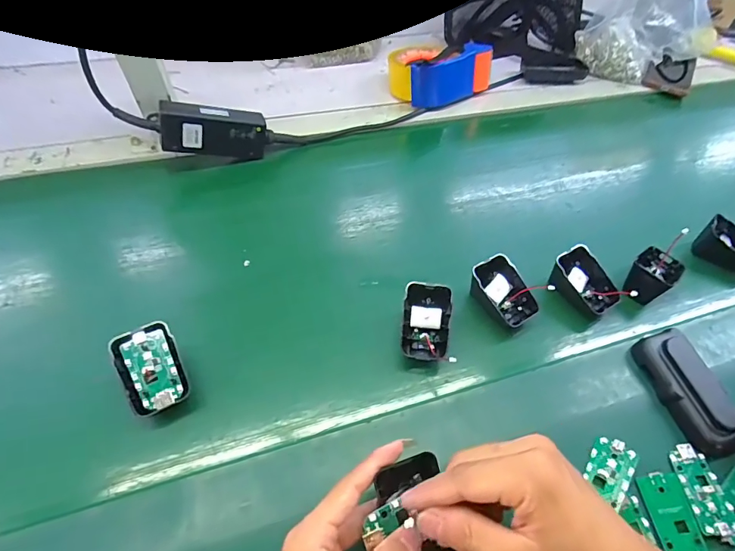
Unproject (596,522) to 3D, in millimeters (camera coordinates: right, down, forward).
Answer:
(115, 124, 204)

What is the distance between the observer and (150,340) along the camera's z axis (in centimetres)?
37.2

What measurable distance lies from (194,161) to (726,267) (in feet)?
2.206

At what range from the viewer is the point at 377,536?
0.257 m

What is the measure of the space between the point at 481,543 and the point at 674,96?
0.806 metres

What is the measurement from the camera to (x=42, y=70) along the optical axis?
730mm

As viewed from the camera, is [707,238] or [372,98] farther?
[372,98]

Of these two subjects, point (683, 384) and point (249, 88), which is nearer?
point (683, 384)

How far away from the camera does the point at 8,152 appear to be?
58.3cm

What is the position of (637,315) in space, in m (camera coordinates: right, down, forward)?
(0.286, 0.042, 0.425)

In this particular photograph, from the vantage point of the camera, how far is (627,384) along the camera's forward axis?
1.199 ft

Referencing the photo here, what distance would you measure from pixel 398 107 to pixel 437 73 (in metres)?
0.076

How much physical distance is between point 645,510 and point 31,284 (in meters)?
0.580

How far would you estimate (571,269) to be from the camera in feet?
1.371

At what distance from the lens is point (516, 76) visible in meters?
0.712

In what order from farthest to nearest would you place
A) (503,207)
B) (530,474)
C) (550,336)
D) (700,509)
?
(503,207) → (550,336) → (700,509) → (530,474)

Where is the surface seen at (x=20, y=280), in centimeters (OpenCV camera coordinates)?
(-33.8, 0.5, 46.1)

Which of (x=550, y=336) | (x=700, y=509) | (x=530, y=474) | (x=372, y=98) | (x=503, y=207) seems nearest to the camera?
(x=530, y=474)

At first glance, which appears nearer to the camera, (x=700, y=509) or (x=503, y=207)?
(x=700, y=509)

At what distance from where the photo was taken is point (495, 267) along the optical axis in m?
0.421

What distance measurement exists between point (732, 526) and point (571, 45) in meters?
0.775

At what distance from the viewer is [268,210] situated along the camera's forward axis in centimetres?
62.5

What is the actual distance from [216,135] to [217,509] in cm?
40.4
